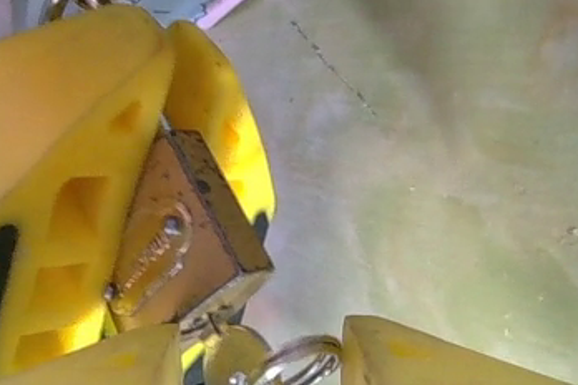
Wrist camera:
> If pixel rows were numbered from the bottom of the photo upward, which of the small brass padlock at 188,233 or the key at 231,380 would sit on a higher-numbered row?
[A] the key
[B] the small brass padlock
B
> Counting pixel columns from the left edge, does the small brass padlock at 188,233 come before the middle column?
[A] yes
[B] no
A
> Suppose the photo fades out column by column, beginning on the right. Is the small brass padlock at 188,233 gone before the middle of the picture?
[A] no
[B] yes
A
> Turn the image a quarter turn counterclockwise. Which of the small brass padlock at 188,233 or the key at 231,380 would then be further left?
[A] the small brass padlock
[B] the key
A
